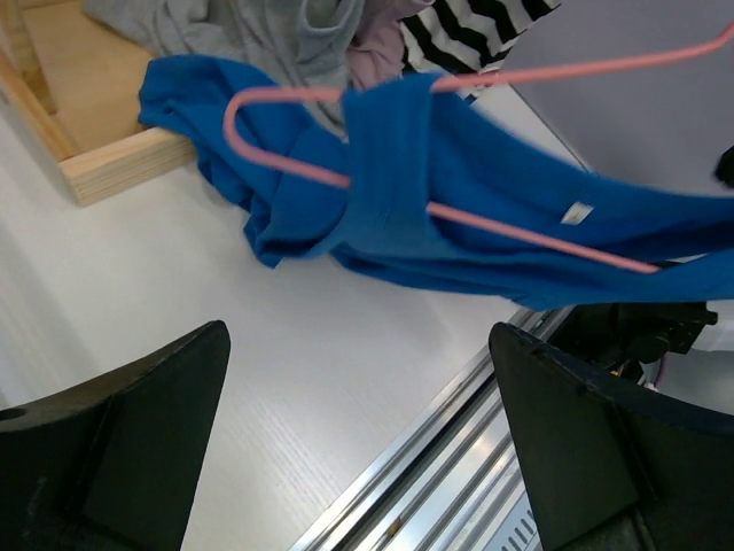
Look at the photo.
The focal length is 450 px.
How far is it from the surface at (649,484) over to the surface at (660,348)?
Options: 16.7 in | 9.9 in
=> 16.7 in
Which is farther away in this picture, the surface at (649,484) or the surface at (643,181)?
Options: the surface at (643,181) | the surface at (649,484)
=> the surface at (643,181)
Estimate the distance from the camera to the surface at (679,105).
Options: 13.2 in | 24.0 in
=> 24.0 in
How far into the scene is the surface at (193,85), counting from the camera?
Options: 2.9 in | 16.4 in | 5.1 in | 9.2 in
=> 16.4 in
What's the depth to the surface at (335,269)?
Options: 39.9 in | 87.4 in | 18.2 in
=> 18.2 in
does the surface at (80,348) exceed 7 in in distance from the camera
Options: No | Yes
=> Yes
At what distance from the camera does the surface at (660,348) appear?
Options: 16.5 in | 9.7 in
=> 16.5 in
